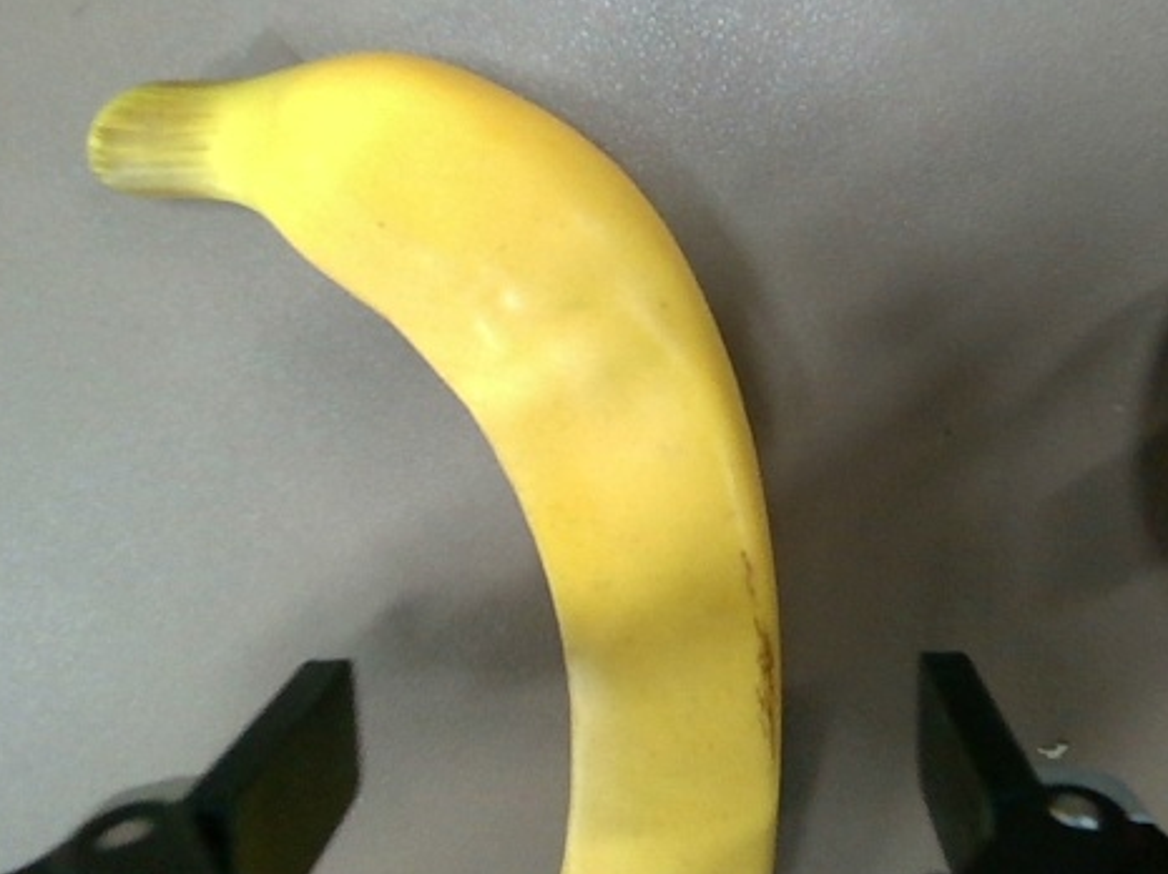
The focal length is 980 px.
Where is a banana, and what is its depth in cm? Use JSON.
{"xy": [619, 528], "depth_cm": 13.1}
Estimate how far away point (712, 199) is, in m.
0.158
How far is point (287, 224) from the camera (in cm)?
13.4
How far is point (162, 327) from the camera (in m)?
0.164
